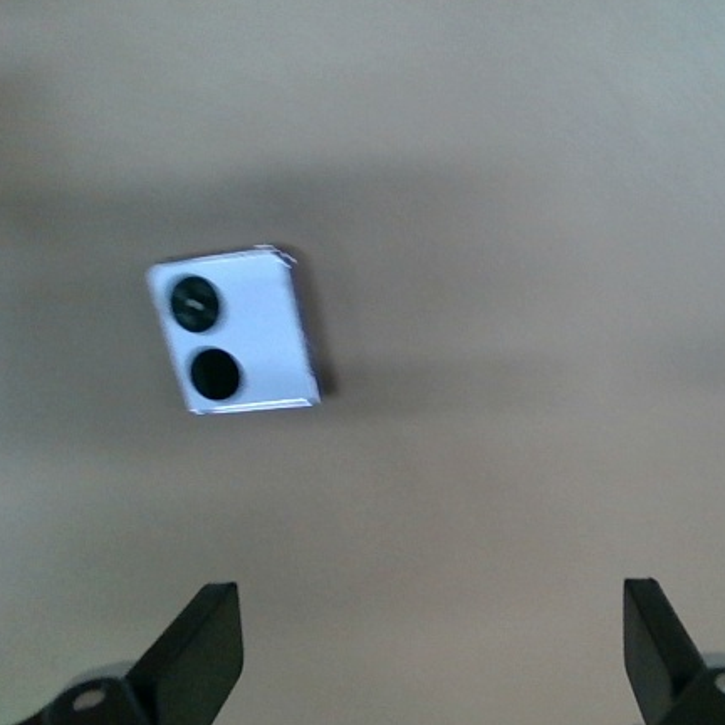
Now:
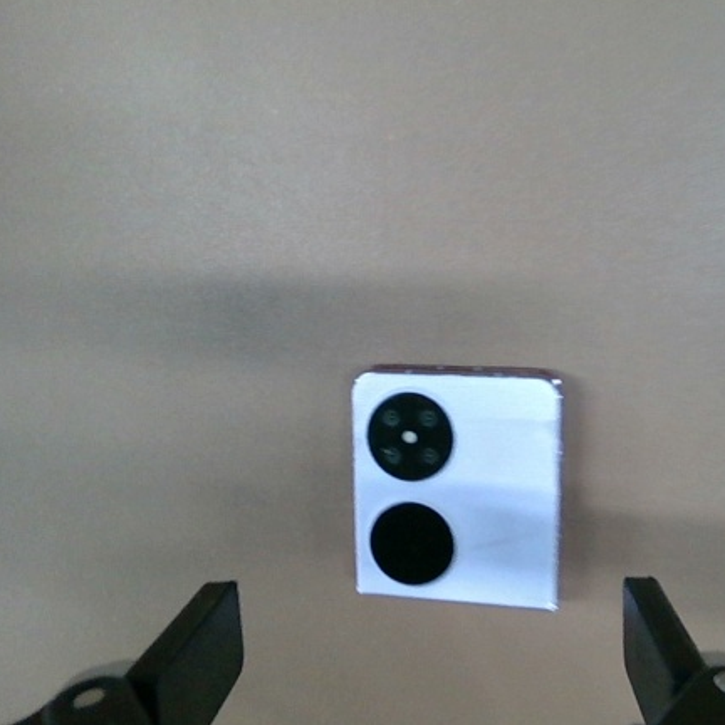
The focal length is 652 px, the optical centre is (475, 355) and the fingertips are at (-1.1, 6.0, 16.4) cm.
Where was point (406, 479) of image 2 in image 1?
[201, 332]
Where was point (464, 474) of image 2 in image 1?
[235, 324]
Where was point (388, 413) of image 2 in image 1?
[179, 291]
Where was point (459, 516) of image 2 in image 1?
[240, 352]
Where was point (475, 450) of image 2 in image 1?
[239, 307]
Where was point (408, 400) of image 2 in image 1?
[189, 280]
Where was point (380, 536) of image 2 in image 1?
[196, 373]
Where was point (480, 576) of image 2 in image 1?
[263, 387]
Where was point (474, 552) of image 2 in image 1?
[255, 373]
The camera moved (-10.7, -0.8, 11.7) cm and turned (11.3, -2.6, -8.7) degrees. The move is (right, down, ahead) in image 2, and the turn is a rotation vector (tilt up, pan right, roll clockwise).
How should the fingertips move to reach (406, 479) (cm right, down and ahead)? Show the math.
Match in image 1: (201, 332)
Lens distortion: small
With the camera's turn undone = (201, 332) rotated by (-11.3, 2.6, 8.7) degrees = (230, 421)
Parallax in x = 230 - 406 = -176 px
Pixels from centre = 230 - 475 = -245 px
Depth = (focal length × move right - pixels from centre × move ahead) / parallax = (652 × (-10.7) - (-245) × 11.7) / (-176) = (-6976.4 - (-2866.5)) / (-176) = -4109.9 / (-176) = 23.4 cm
Right of the camera = (x - centre x) × depth / focal length = (406 - 475) × 23.4 / 652 = -2.5 cm
Down from the camera = (y - centre y) × depth / focal length = (479 - 355) × 23.4 / 652 = 4.5 cm
Offset = (right, down, depth) - fingertips = (-2.5, 4.5, 23.4) - (-1.1, 6.0, 16.4) = (-1.4, -1.5, 7.0) cm
Between the fingers? no
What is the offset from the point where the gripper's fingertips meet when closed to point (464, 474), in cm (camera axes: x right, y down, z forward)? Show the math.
Match in image 1: (235, 324)
Lens distortion: small
With the camera's turn undone = (235, 324) rotated by (-11.3, 2.6, 8.7) degrees = (265, 419)
Parallax in x = 265 - 464 = -199 px
Pixels from centre = 265 - 475 = -210 px
Depth = (focal length × move right - pixels from centre × move ahead) / parallax = (652 × (-10.7) - (-210) × 11.7) / (-199) = (-6976.4 - (-2457)) / (-199) = -4519.4 / (-199) = 22.7 cm
Right of the camera = (x - centre x) × depth / focal length = (464 - 475) × 22.7 / 652 = -0.4 cm
Down from the camera = (y - centre y) × depth / focal length = (474 - 355) × 22.7 / 652 = 4.1 cm
Offset = (right, down, depth) - fingertips = (-0.4, 4.1, 22.7) - (-1.1, 6.0, 16.4) = (0.7, -1.9, 6.3) cm
Between the fingers? no
